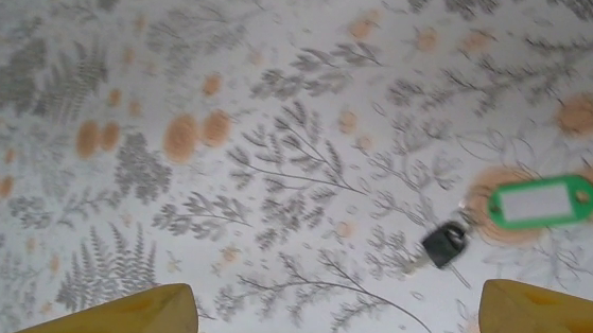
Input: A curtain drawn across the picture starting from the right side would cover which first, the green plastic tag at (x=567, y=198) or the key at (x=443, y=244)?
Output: the green plastic tag
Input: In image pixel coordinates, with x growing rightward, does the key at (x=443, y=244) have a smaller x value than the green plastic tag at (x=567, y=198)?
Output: yes
